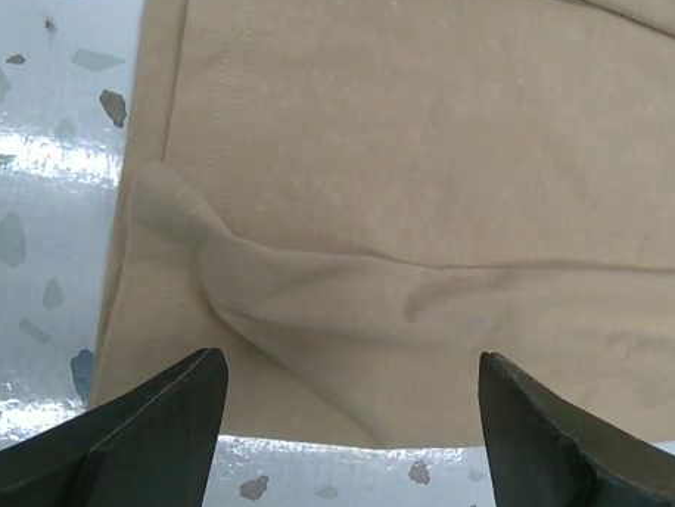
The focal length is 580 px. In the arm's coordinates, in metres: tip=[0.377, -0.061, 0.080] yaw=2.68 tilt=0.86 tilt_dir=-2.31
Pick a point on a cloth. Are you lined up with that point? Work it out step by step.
Cloth: at (541, 137)
Spot straight below the gripper: (301, 330)
Gap right in the image ≈ 0.103 m
Gap up in the image ≈ 0.078 m
Image right, in the arm's axes = (cos(yaw), sin(yaw)) = (cos(2.68), sin(2.68)) = (-0.895, 0.445)
Image up, in the arm's axes = (-sin(yaw), cos(yaw)) = (-0.445, -0.895)
Move = gap right * image right + gap up * image up = 0.103 * (-0.895, 0.445) + 0.078 * (-0.445, -0.895) = (-0.127, -0.024) m
Goal = tip + move = (0.377, -0.061) + (-0.127, -0.024) = (0.250, -0.085) m
Length of the move = sqrt((-0.127)^2 + (-0.024)^2) = 0.129 m
Lined up (within 0.02 m)? 0.129 >= 0.02, so no
